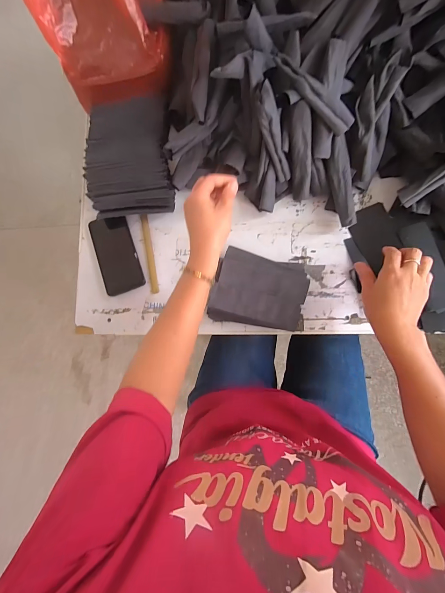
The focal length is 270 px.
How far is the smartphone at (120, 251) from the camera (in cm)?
54.5
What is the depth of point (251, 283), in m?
0.46
